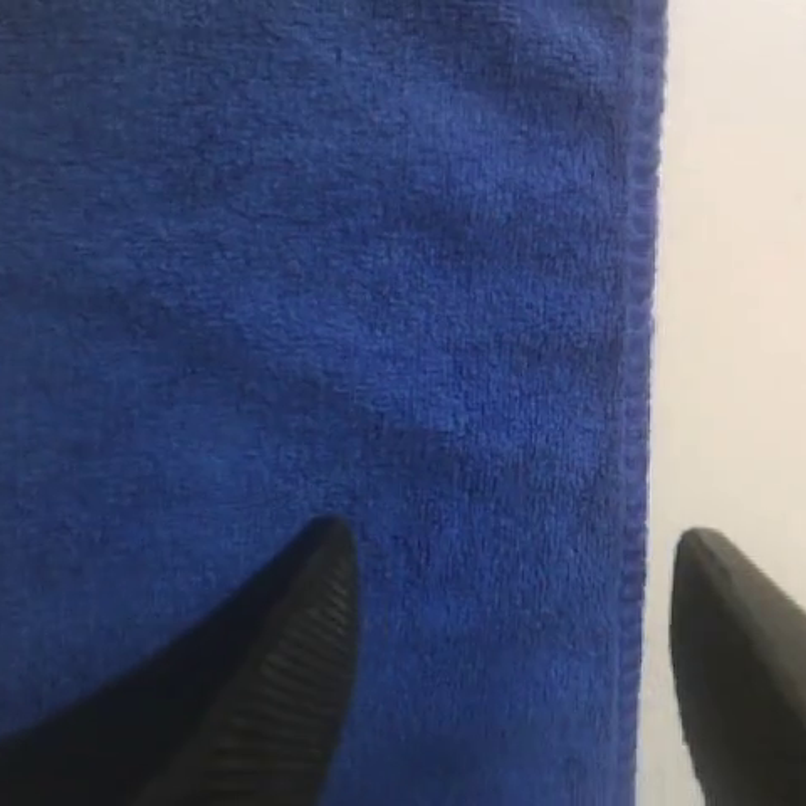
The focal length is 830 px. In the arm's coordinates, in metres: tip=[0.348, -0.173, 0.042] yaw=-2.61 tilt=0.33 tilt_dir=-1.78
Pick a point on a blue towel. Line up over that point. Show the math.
Blue towel: pixel (319, 251)
Where the gripper would land: (464, 515)
Offset right in the picture ~ -0.027 m
Offset up in the picture ~ 0.049 m
Picture right, in the arm's axes = (cos(yaw), sin(yaw)) = (cos(-2.61), sin(-2.61)) = (-0.862, -0.507)
Picture up, in the arm's axes = (-sin(yaw), cos(yaw)) = (0.507, -0.862)
Move = offset right * picture right + offset up * picture up = -0.027 * (-0.862, -0.507) + 0.049 * (0.507, -0.862) = (0.048, -0.029) m
Goal = tip + move = (0.348, -0.173) + (0.048, -0.029) = (0.396, -0.202) m
Distance to move = sqrt(0.048**2 + (-0.029)**2) = 0.056 m
Lined up before the move (within 0.02 m)? 0.056 >= 0.02, so no
